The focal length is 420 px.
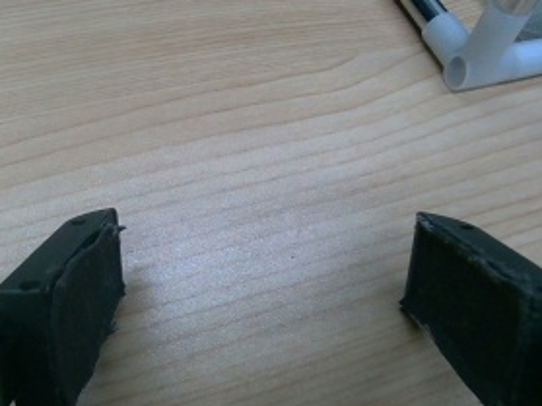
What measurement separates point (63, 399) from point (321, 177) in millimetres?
87

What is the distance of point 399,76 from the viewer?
5.86 inches

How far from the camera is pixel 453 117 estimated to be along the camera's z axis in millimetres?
141

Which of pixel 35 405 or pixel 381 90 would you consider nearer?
pixel 35 405

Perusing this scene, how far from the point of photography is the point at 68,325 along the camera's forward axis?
0.063 meters

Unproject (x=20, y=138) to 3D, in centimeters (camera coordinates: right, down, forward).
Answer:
(-7.6, -2.0, 12.1)

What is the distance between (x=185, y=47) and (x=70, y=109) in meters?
0.046

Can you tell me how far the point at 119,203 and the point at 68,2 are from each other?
0.308 feet

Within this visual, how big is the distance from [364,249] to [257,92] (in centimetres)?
6.2

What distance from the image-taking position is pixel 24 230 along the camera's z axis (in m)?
0.106

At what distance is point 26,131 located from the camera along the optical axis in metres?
0.122

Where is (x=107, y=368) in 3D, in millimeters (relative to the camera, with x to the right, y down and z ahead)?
(-37, 38, 91)

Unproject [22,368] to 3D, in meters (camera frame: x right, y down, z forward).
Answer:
(-0.037, 0.025, 0.059)

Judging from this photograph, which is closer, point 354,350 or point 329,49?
point 354,350

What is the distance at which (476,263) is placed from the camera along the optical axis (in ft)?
0.242

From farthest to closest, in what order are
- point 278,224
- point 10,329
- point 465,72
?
point 465,72
point 278,224
point 10,329

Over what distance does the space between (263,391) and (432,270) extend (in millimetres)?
44

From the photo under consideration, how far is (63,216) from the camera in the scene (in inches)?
4.29

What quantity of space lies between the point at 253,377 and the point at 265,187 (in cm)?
5.1

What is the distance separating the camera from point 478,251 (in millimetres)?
76

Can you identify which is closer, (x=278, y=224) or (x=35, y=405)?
(x=35, y=405)

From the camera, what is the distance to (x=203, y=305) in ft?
0.332

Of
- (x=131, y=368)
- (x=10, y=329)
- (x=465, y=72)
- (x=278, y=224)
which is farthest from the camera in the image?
(x=465, y=72)
